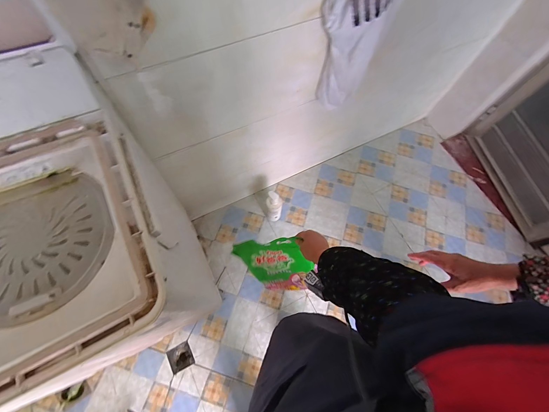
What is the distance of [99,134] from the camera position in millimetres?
438

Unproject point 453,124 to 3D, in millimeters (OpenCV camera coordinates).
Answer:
(1065, -480, 1500)

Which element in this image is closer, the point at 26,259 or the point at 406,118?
the point at 26,259

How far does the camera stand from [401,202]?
54.95 inches

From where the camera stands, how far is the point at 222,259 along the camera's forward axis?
4.060 feet

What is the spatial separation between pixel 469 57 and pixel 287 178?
1087 millimetres

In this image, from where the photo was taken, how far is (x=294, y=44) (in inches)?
31.36

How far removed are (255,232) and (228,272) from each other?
24.3 centimetres

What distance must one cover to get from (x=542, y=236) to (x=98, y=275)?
1776mm

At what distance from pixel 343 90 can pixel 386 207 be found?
78.5 centimetres

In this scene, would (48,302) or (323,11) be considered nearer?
(48,302)

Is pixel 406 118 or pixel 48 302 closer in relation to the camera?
pixel 48 302

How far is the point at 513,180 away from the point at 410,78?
753 millimetres

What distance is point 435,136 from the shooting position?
1562 mm

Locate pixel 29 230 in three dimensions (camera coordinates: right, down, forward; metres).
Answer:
(-0.405, 0.040, 0.418)

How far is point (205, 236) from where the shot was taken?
1.293 m

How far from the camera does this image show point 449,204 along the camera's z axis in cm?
140.1

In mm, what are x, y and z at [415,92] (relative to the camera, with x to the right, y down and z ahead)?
(773, -620, 1383)

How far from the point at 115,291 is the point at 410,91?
156.9cm

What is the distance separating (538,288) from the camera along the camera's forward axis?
1.277ft

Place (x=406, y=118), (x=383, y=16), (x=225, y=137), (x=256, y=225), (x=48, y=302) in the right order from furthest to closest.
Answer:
(x=406, y=118), (x=256, y=225), (x=225, y=137), (x=383, y=16), (x=48, y=302)

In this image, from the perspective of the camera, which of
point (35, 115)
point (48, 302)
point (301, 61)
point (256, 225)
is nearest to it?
point (48, 302)

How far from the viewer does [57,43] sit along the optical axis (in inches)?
16.72
